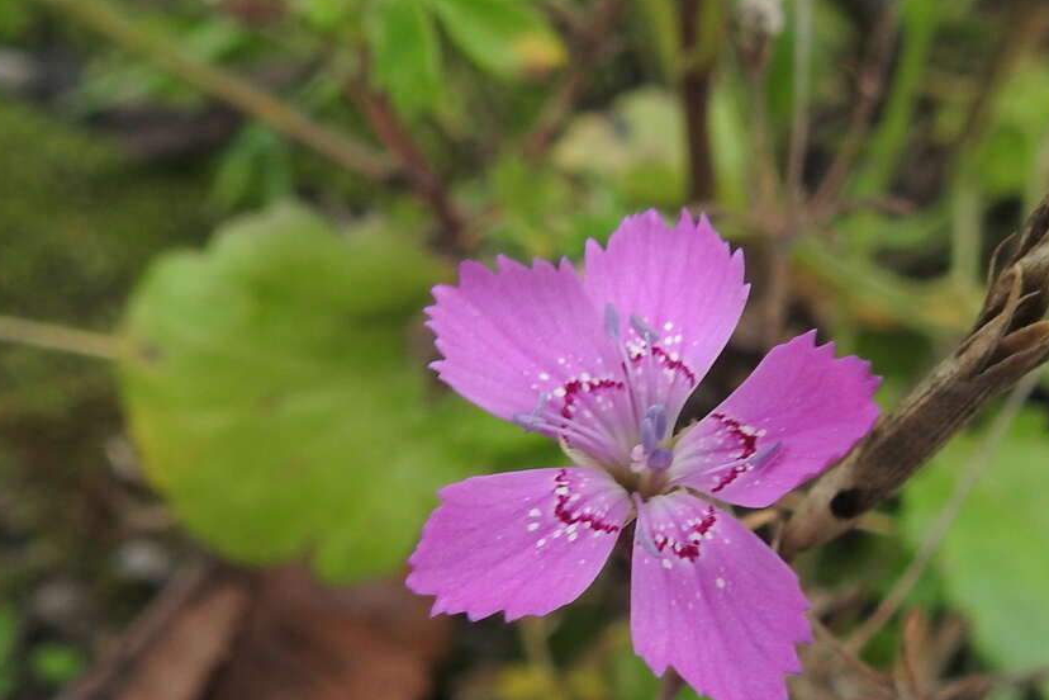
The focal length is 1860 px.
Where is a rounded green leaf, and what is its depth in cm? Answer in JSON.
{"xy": [302, 393], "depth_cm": 9.5}
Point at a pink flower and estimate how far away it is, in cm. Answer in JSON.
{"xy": [636, 453], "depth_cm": 6.5}
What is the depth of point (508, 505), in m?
0.06
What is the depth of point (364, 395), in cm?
9.7
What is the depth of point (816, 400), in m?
0.06
